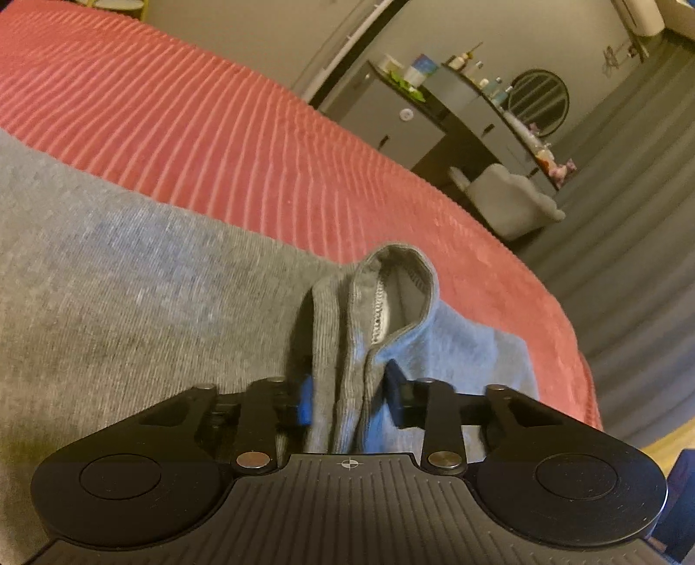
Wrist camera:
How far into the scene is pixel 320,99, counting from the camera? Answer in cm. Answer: Around 126.1 centimeters.
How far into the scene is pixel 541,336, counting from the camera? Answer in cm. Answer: Around 48.2 centimeters.
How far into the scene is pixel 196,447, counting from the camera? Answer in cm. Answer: Around 6.1 centimeters.
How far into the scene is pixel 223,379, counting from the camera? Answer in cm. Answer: Around 12.4 centimeters.
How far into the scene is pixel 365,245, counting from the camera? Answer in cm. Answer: Around 27.5 centimeters.
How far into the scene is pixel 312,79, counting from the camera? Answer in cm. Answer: Around 129.9 centimeters.
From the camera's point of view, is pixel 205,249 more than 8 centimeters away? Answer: Yes
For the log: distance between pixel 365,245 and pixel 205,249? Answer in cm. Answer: Looks like 15.3 centimeters.
